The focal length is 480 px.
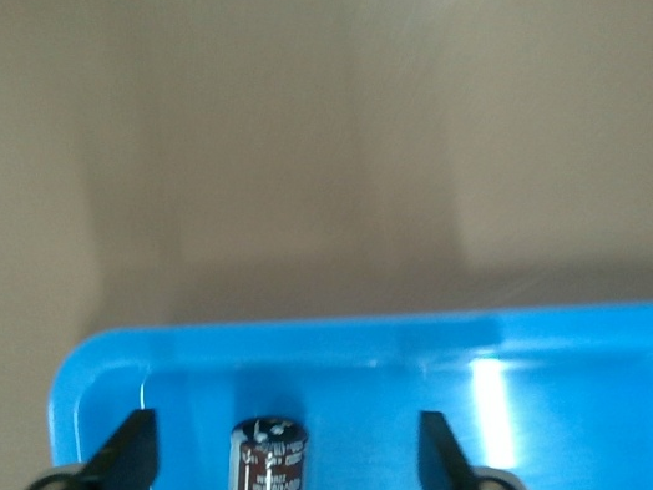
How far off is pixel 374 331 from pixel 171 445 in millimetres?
112

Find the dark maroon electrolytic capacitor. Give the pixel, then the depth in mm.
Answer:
(268, 484), 180 mm

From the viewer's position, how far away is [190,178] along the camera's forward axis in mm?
205

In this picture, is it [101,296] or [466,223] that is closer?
[466,223]

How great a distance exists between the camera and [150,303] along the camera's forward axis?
8.27 inches

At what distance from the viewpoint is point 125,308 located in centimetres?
21.2

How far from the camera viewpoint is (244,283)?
0.667 feet

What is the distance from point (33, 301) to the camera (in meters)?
0.218

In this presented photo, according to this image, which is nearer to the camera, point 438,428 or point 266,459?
point 438,428

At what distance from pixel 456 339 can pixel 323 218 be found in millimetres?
72

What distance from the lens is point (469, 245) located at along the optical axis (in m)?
0.190

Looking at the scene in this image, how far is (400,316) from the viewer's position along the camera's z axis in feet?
0.630

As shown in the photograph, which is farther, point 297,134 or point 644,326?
point 297,134

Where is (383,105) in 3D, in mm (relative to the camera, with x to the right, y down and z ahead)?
(22, -55, 192)

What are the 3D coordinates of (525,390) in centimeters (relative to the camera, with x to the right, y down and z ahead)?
(7.5, 5.5, 18.2)

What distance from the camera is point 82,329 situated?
215 millimetres

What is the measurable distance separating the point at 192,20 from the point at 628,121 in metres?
0.175

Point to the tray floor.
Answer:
[563,428]

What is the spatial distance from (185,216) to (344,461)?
122 mm
